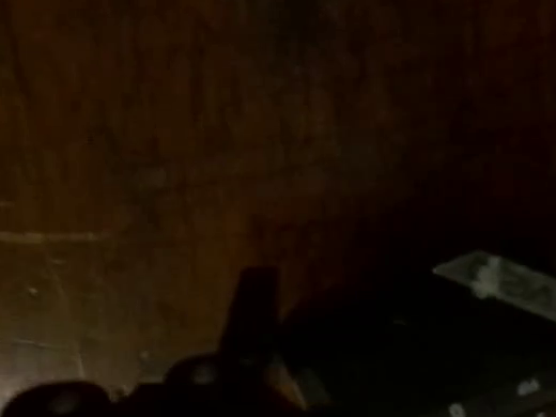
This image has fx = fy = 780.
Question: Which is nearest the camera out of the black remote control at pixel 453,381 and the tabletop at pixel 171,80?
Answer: The black remote control

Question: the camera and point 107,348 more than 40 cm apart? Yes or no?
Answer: No

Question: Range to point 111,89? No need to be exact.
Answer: 18 cm

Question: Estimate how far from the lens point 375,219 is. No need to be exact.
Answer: 17 cm

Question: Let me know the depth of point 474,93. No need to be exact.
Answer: 16 cm

